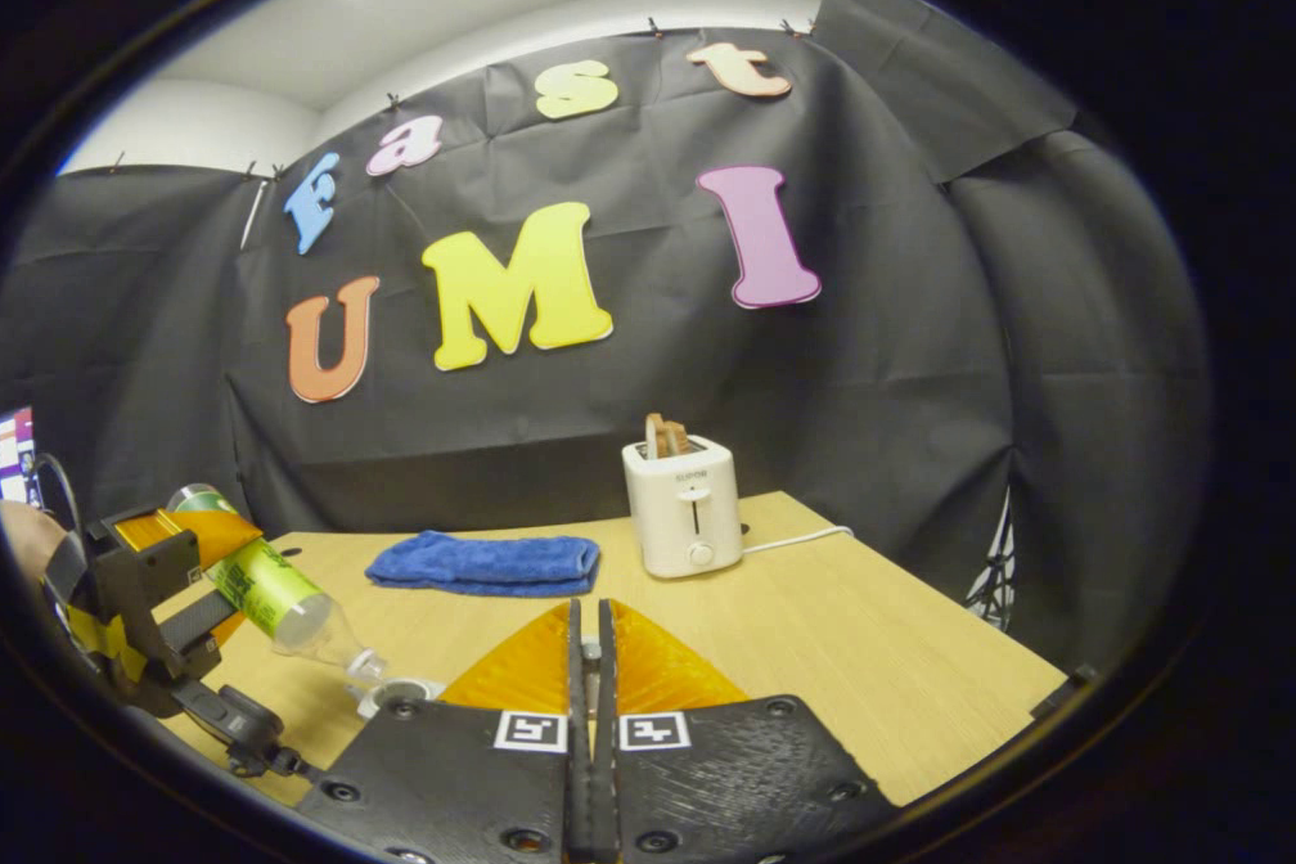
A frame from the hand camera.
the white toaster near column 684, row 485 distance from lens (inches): 17.3
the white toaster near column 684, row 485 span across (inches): 4.9
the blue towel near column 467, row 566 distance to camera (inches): 19.5
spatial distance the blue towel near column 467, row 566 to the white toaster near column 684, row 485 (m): 0.306
